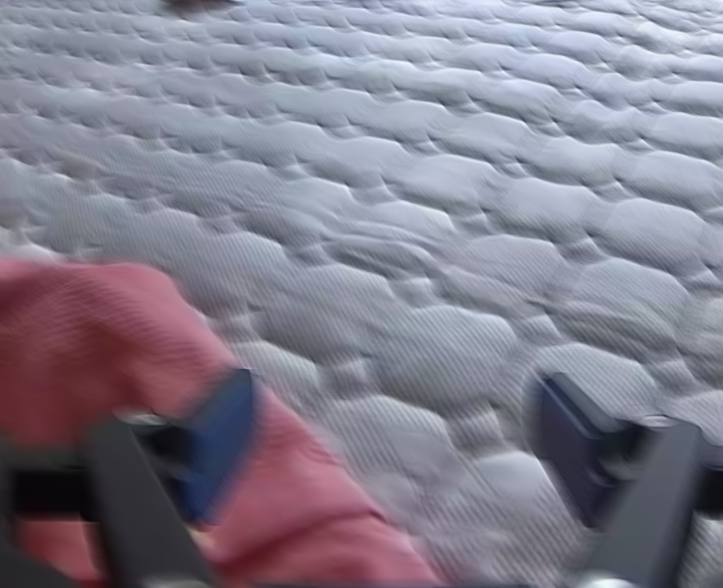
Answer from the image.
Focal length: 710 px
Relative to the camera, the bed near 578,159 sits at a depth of 46.1 centimeters.
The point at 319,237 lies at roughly 42.2 centimeters from the camera.
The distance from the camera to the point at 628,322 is 33.1 centimeters.
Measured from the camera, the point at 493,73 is 59.2 centimeters away.
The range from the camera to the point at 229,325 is 36.6 centimeters.
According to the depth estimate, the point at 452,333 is 34.2 centimeters from the camera.
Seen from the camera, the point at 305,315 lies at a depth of 36.7 centimeters.
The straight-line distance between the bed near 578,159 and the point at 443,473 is 26.6 centimeters.
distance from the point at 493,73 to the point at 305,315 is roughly 33.0 centimeters
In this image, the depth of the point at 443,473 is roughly 28.0 centimeters.
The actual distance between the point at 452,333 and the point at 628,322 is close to 8.5 centimeters.
